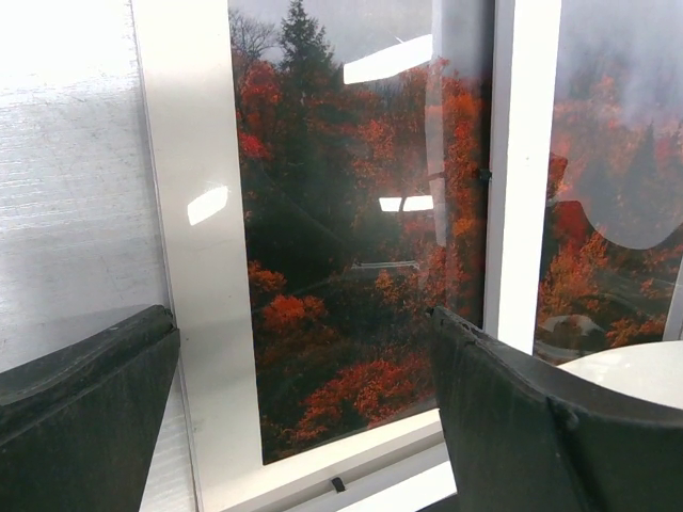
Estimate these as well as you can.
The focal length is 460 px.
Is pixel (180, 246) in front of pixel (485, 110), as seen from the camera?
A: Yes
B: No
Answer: A
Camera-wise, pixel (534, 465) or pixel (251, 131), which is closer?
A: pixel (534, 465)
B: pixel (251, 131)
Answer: A
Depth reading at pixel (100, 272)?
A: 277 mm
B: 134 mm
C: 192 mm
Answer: B
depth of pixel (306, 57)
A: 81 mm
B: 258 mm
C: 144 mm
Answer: C
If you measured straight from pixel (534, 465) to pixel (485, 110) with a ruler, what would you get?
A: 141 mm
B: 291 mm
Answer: A
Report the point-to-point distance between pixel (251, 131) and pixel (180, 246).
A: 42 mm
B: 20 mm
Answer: A
